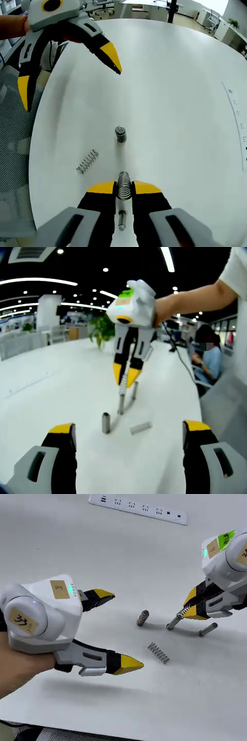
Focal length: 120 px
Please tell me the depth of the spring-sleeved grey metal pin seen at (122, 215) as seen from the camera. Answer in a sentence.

I'd say 15.7 cm.

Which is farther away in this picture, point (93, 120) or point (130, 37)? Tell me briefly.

point (130, 37)

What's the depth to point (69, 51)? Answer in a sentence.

The depth is 33.3 cm.

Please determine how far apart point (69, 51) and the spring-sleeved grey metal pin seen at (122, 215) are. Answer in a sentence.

It comes to 50.2 cm.

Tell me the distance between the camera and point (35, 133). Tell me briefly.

22.7 cm or so.

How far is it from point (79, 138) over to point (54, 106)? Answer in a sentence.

The distance is about 11.4 cm.

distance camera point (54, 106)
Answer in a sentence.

The depth is 25.0 cm.

